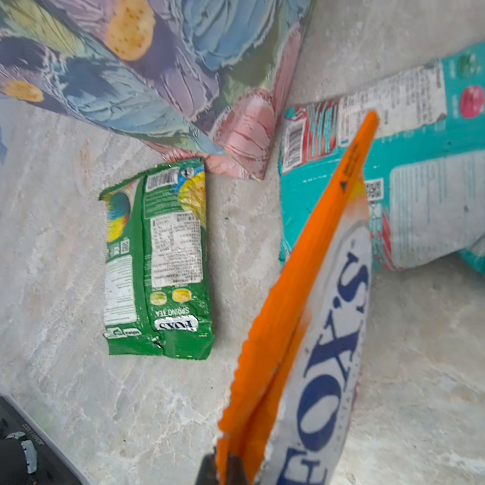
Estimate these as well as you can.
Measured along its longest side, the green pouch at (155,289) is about 16.1cm.
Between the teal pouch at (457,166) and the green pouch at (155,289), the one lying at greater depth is the green pouch.
